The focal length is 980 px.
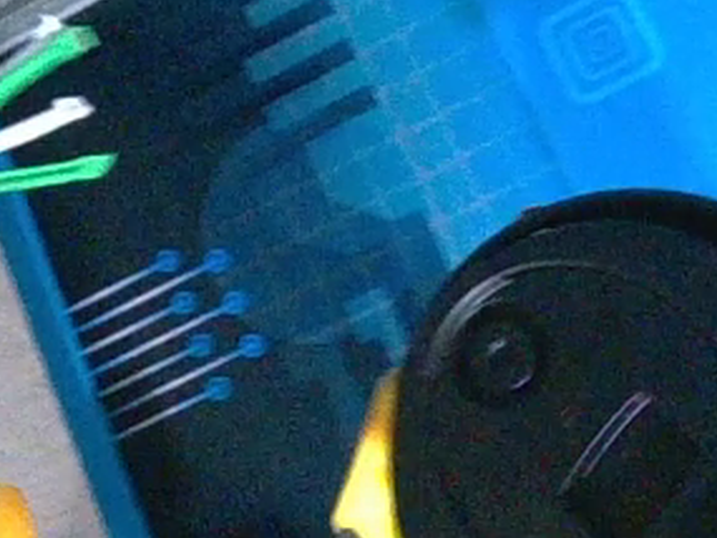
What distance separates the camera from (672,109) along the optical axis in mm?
690

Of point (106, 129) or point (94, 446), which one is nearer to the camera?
point (94, 446)

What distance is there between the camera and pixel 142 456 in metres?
0.804

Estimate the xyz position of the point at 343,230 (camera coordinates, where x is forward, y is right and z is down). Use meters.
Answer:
(0.765, -0.010, -0.031)

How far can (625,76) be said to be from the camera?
70.3cm

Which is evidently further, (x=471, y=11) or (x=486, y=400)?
(x=471, y=11)

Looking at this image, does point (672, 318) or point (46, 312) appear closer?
point (672, 318)

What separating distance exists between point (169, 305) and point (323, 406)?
0.493 ft

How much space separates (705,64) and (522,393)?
0.592 m

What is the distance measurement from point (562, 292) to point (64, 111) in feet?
1.474

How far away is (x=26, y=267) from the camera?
794mm

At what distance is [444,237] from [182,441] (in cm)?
26.0

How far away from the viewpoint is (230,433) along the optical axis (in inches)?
30.85

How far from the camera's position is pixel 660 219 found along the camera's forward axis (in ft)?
0.527

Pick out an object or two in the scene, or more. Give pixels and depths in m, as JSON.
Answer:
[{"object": "lid", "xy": [662, 501], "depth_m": 0.149}]

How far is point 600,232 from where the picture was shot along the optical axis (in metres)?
0.161

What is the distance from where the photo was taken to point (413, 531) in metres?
0.176

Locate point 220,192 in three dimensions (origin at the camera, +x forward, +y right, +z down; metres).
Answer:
(0.796, -0.109, -0.062)
